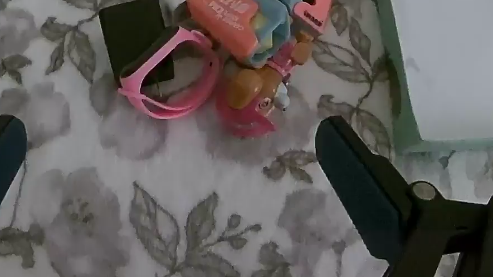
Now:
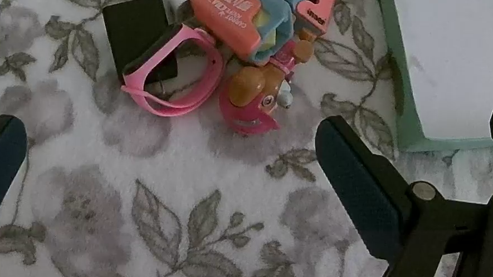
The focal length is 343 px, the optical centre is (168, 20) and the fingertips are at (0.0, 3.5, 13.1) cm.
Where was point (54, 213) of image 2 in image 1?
[53, 216]
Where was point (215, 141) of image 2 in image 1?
[213, 143]
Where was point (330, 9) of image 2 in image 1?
[327, 11]
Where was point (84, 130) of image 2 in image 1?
[81, 133]
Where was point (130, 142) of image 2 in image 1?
[127, 145]
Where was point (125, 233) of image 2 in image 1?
[123, 236]
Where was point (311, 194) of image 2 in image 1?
[309, 196]
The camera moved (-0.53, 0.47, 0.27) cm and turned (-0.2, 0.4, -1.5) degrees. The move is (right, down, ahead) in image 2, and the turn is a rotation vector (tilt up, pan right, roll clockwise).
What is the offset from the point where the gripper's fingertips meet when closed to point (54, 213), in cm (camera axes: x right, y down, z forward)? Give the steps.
Match in image 1: (53, 216)
Lens distortion: too large to triangulate
Depth by eye: about 17.9 cm
Right of the camera: about -7.0 cm
Down from the camera: about 11.9 cm
From the fingertips = (right, down, depth) - fingertips = (-7.0, 11.9, 17.9) - (0.0, 3.5, 13.1) = (-7.0, 8.4, 4.8) cm
Would the fingertips close on that exact spot? no
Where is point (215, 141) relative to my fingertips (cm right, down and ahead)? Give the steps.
Match in image 1: (213, 143)
Lens distortion: small
Without the rotation = (213, 143) rotated by (0.2, -0.4, 1.5) degrees = (207, 143)
Parallax in x = 207 - 215 = -8 px, too small to triangulate
Depth by eye: about 20.2 cm
Right of the camera: about 2.9 cm
Down from the camera: about 7.5 cm
From the fingertips = (right, down, depth) - fingertips = (2.9, 7.5, 20.2) - (0.0, 3.5, 13.1) = (2.9, 4.0, 7.1) cm
Would the fingertips close on that exact spot? no
